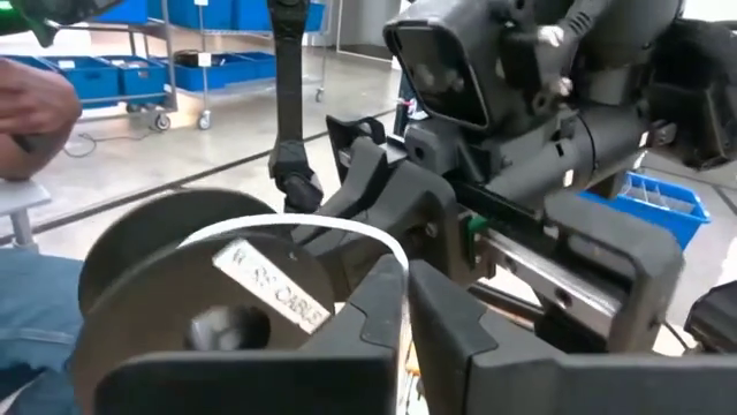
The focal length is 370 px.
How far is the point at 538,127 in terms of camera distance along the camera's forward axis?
14.3 centimetres

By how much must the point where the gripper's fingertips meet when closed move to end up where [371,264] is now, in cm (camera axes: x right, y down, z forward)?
(-1.0, 0.2, 3.0)

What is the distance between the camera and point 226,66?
3460 mm

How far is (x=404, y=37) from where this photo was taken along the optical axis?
0.138m

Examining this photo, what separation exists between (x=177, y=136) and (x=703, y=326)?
129.96 inches

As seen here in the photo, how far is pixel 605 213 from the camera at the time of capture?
9.4cm

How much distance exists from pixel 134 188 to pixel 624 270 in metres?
2.562

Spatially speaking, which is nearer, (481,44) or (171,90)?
(481,44)

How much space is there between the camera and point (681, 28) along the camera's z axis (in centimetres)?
16.5

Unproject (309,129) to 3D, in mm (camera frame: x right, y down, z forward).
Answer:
(-562, -731, 3426)

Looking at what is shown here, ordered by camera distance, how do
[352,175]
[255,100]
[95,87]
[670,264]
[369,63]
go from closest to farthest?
[670,264] → [352,175] → [95,87] → [255,100] → [369,63]

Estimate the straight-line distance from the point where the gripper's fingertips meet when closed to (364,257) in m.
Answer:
0.030

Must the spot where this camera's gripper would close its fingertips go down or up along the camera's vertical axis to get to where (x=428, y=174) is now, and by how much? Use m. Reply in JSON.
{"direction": "up", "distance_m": 0.030}

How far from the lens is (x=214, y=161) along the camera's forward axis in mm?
2651

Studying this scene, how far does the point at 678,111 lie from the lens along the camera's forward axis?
0.183 meters

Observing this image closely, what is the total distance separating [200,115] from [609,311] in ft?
11.583

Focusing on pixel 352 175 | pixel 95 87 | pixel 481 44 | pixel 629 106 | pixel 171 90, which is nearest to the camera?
pixel 481 44

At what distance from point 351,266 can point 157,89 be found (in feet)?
11.437

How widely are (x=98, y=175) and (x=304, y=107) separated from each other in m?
2.188

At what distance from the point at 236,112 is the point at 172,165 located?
136.5 centimetres

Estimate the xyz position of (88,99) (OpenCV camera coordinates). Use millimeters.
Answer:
(-2043, -792, 2667)

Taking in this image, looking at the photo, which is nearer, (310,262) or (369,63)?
(310,262)

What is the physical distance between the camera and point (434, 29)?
122 millimetres

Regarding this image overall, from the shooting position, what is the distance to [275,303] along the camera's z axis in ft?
0.335

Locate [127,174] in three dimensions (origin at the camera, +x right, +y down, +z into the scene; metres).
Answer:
(-1.538, -0.219, 2.337)

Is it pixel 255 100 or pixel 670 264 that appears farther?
pixel 255 100

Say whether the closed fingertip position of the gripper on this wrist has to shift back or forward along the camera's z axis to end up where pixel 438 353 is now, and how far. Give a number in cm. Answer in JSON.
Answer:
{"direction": "back", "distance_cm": 3.5}
